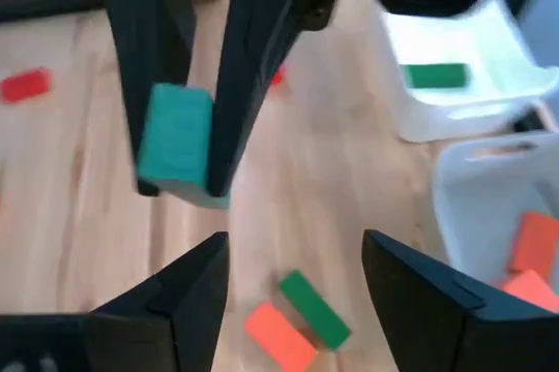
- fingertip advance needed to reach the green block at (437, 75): 12.6 in
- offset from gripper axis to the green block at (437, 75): Right by 7.5 in, up by 1.6 in
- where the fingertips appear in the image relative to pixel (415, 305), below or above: Above
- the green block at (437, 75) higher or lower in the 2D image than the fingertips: Higher
